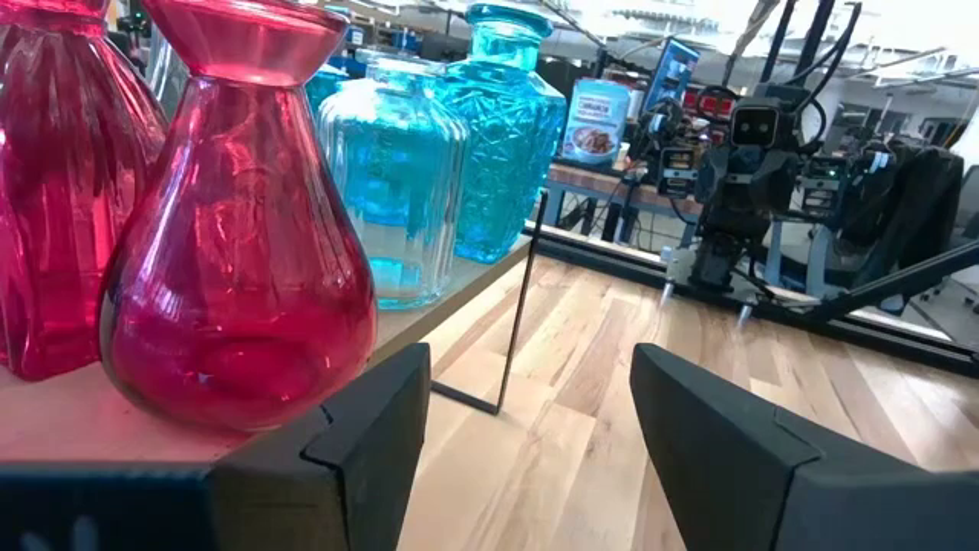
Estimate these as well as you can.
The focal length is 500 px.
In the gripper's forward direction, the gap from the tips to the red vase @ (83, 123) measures 3.6 cm.
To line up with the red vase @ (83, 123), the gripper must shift left.
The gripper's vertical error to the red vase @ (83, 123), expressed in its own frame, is 5.0 cm up.
